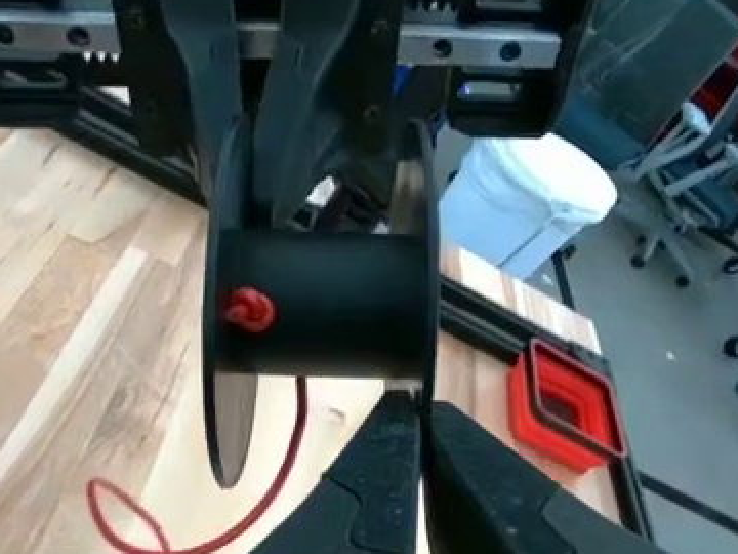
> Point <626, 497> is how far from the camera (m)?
Point <626, 497> sits about 0.672 m away.
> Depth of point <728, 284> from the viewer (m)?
Roughly 4.042 m.
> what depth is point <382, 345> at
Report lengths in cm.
Looks like 11.8 cm.
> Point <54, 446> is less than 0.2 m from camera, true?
no
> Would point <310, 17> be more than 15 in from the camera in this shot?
no
